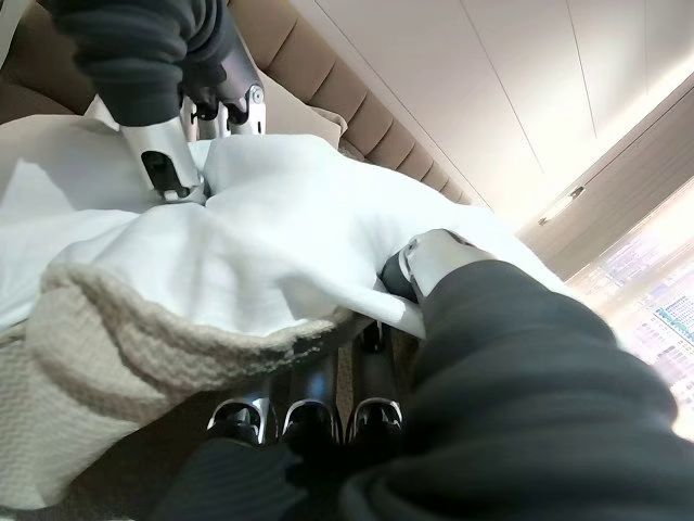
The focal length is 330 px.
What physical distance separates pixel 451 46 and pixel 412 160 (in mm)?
497

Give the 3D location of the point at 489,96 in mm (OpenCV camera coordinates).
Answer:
(730, -884, 1732)

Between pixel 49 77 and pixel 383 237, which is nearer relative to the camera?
pixel 383 237

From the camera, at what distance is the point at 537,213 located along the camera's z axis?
259.3 centimetres

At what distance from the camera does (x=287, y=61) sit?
3.651ft

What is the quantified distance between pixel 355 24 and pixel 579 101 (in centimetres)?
150.1

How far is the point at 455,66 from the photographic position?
1549 mm

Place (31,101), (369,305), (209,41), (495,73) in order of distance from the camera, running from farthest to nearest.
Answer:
(495,73) → (31,101) → (209,41) → (369,305)

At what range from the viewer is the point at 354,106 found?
4.358ft

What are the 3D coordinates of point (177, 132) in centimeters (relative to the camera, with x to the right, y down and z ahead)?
(-5.9, -4.6, 11.5)

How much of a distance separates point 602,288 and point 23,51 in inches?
119.35

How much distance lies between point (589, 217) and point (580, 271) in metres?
0.383

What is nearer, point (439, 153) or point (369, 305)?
point (369, 305)

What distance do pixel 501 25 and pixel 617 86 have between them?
3.386 ft

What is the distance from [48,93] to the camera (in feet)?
2.512

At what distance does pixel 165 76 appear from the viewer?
101 mm

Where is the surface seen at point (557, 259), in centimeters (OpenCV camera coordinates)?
(151.1, -5.2, 242.2)

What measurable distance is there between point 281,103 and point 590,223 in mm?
2309

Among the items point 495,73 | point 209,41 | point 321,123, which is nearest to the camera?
point 209,41

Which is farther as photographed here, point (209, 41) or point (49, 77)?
point (49, 77)

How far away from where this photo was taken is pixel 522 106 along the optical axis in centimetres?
184.5

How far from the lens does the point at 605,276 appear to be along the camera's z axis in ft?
7.647

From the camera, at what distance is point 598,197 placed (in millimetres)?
2333
